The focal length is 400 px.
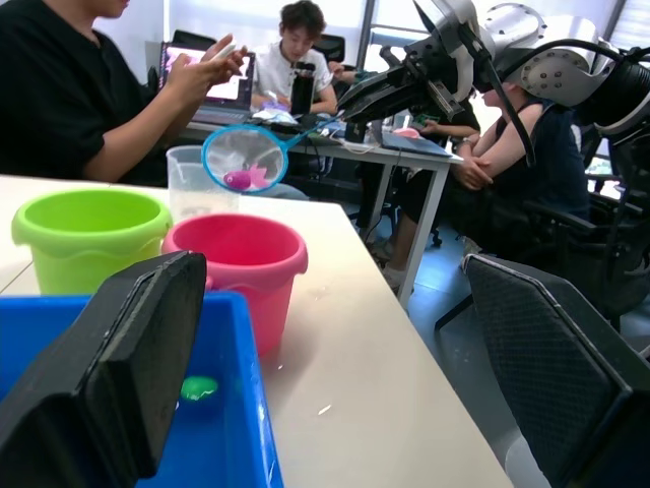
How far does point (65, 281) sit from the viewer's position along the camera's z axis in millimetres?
307

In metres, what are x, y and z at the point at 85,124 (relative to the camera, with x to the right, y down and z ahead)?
(-0.479, -0.244, 0.819)

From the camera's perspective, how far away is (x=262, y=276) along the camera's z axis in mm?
280

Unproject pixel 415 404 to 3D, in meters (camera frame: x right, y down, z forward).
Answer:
(0.074, 0.123, 0.306)

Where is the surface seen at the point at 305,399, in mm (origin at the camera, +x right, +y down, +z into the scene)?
(-11, 115, 297)

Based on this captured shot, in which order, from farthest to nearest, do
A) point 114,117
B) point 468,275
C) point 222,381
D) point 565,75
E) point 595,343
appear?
1. point 114,117
2. point 565,75
3. point 222,381
4. point 468,275
5. point 595,343

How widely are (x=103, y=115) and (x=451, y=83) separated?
0.809 m

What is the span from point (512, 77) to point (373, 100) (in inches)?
5.15

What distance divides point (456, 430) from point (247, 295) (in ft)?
0.590

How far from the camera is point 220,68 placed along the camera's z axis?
0.889 metres

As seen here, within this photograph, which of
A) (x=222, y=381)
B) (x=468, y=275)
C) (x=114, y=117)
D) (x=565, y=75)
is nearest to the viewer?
(x=468, y=275)

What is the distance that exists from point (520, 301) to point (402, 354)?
0.298m

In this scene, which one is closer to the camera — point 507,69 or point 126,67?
point 507,69

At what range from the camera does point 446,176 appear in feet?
3.979

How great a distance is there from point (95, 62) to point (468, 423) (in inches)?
38.96

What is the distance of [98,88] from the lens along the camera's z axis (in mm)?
869

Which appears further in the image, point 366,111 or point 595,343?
point 366,111

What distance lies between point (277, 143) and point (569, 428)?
35.0 centimetres

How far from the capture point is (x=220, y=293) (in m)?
0.262

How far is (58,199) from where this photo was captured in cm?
34.8

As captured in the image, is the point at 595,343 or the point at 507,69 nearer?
the point at 595,343

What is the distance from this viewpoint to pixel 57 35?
809 millimetres

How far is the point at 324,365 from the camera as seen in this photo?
13.11 inches
